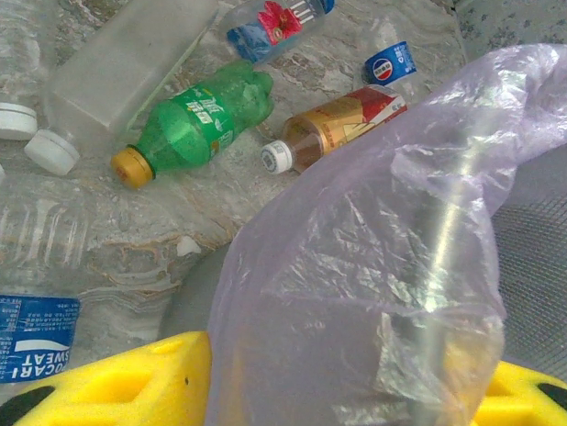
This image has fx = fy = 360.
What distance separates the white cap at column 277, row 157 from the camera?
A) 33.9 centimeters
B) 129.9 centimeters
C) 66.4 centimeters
A) 33.9 centimeters
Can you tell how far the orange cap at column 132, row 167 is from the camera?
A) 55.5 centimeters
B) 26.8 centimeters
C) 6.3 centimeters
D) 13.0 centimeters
B) 26.8 centimeters
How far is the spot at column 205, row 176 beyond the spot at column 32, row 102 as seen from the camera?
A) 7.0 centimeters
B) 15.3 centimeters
A) 7.0 centimeters
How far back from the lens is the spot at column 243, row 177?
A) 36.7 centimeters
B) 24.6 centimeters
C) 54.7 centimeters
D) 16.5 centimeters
A) 36.7 centimeters
